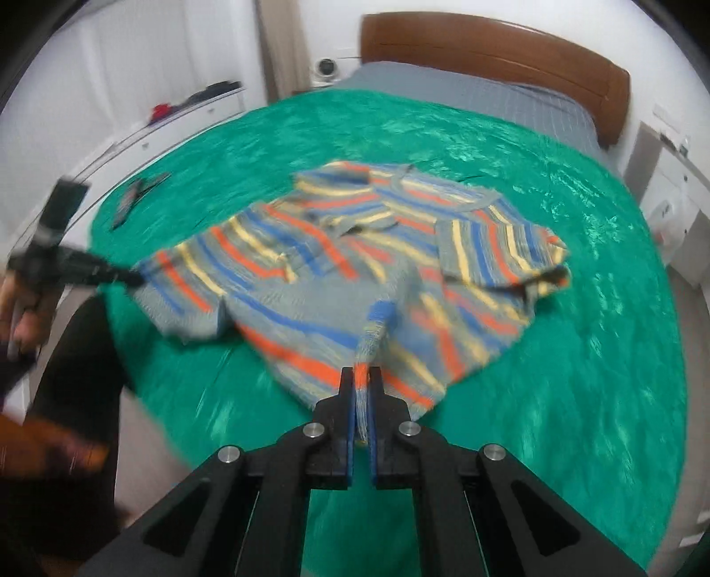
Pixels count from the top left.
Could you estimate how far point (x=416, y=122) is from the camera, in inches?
25.5 inches
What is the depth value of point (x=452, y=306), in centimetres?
25.5 centimetres
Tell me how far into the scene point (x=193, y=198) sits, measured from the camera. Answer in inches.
17.5 inches
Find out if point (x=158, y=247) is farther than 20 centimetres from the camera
Yes
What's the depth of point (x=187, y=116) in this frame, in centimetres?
138.4 centimetres
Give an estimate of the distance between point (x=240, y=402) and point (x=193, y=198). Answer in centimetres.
43.9 centimetres
